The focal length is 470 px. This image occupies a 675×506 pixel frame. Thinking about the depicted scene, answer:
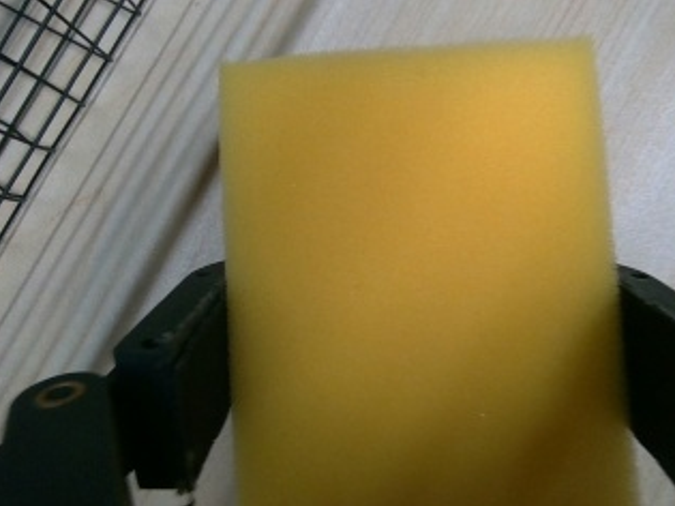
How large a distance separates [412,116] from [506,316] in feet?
0.12

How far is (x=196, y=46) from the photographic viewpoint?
0.389ft

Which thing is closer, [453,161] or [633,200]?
[453,161]

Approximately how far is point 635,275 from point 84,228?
12.4cm

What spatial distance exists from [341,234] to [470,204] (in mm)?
22

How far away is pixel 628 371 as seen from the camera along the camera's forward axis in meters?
0.08

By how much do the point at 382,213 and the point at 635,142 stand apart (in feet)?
0.25

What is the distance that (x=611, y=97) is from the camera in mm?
109

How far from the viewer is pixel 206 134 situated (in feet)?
0.39

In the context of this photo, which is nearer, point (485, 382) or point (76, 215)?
point (485, 382)

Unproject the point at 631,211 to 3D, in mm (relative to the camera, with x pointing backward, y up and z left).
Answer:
(-107, 10, -71)

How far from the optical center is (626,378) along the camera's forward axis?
77 millimetres

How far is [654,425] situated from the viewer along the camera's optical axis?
0.07m

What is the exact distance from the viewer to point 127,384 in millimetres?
66

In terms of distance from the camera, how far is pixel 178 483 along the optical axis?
69 mm

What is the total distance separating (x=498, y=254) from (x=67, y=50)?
0.383ft

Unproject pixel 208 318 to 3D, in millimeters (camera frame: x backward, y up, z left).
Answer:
(-77, -11, 21)

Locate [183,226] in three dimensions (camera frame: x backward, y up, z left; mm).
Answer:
(-117, 7, 38)

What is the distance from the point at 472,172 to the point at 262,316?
0.141 ft

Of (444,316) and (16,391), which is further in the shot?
(16,391)

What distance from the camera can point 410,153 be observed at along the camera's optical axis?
0.08 meters
